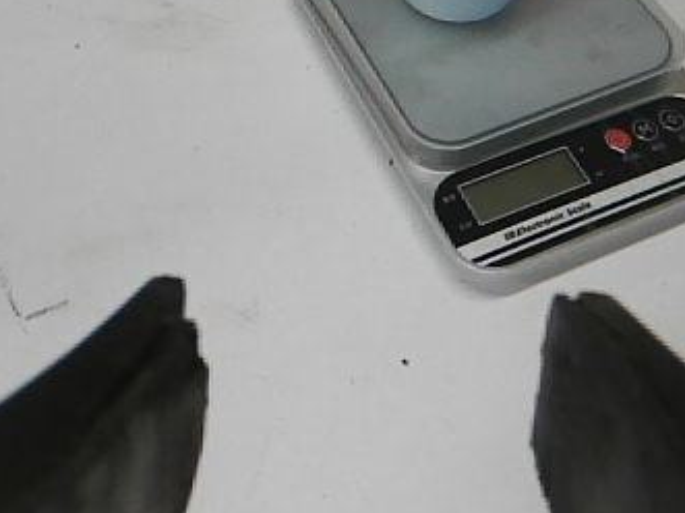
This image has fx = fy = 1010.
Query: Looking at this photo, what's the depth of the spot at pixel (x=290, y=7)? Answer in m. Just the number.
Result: 0.50
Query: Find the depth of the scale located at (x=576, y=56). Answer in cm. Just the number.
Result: 44
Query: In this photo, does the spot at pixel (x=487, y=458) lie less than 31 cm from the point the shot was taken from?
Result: No
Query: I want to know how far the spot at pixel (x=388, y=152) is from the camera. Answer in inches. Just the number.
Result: 18
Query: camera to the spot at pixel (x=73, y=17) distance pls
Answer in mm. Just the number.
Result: 497
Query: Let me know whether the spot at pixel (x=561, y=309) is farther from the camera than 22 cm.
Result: No
